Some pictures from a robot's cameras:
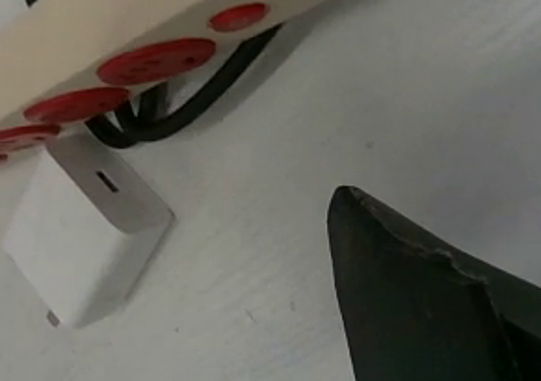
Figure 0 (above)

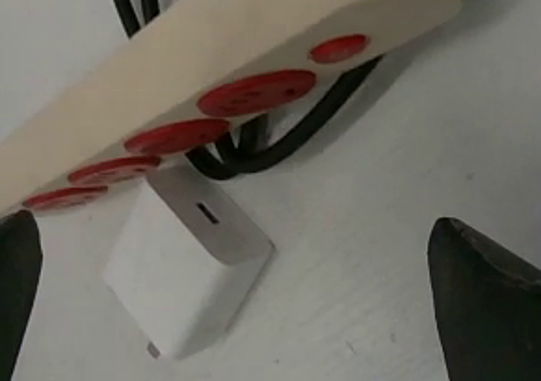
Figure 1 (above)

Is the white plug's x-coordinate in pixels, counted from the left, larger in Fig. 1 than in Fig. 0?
Yes.

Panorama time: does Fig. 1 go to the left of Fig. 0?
Yes.

